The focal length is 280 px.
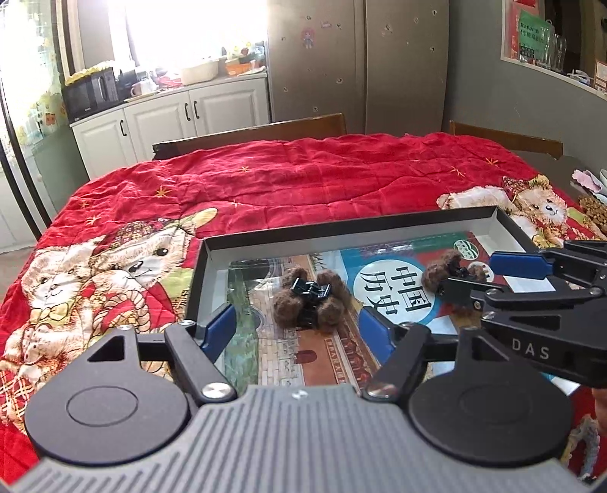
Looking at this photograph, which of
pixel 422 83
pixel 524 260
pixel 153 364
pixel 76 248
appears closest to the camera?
pixel 524 260

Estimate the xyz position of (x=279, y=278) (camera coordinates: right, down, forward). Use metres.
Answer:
(-0.019, 0.033, 0.246)

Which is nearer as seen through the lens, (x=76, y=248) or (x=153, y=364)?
(x=153, y=364)

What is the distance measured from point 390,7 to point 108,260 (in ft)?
4.713

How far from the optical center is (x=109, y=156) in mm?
1520

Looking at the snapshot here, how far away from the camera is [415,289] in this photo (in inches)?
9.01

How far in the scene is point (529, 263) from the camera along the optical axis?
0.499ft

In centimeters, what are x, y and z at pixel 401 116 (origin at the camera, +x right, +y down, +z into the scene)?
(51.4, -63.8, 128.5)

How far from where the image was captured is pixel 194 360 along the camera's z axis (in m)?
0.077

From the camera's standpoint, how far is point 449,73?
1.203 m

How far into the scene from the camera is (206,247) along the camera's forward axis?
246mm

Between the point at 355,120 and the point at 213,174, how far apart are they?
107.4 cm

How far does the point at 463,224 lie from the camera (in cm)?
27.5

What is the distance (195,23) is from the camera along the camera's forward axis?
1.445m

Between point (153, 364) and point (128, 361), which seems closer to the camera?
point (128, 361)

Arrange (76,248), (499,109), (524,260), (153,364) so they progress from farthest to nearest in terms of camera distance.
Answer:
(499,109) > (76,248) > (153,364) > (524,260)

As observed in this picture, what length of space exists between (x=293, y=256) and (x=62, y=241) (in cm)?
36.4

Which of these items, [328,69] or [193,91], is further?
[193,91]

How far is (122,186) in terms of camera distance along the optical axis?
42.2cm

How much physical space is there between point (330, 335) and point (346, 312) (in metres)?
0.025

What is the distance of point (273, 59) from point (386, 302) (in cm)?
121.2

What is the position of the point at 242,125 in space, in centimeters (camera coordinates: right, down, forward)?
(-34.4, -68.8, 156.2)

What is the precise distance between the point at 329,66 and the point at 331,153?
922 mm
